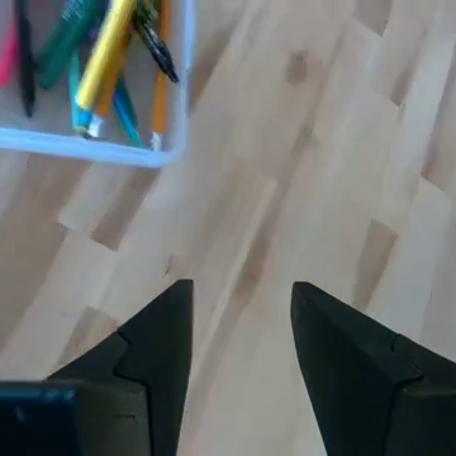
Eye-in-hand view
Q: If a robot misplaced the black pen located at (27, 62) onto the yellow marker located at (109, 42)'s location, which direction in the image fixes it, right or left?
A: left
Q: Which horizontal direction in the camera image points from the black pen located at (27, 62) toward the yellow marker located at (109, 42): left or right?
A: right
